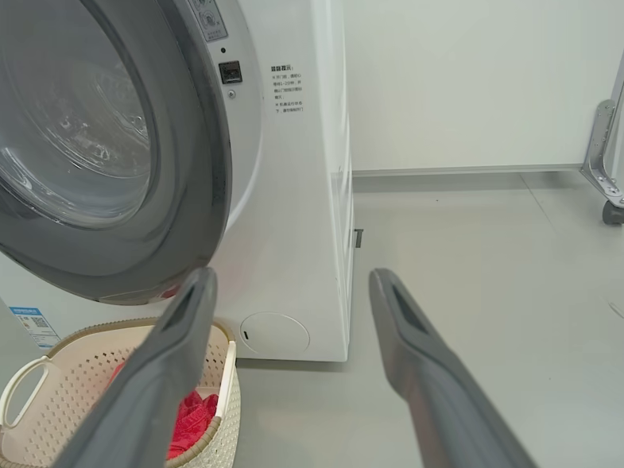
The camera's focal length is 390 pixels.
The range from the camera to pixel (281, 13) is 36.6 centimetres.
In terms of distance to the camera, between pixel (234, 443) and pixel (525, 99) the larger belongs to pixel (525, 99).
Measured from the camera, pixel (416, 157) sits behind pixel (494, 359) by 42.2 centimetres.
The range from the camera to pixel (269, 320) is 57.1 centimetres.
